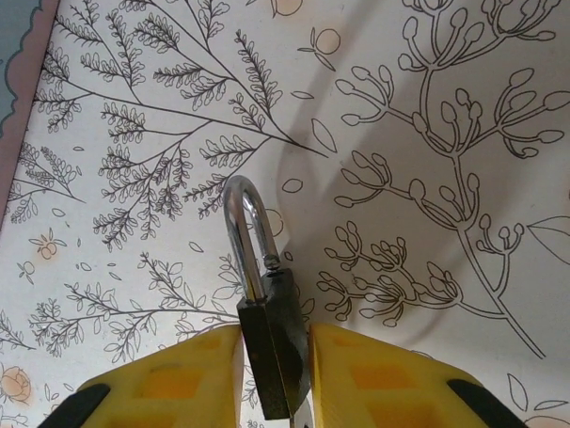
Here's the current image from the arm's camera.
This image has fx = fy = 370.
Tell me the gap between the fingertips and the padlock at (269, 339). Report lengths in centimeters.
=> 0.4 cm
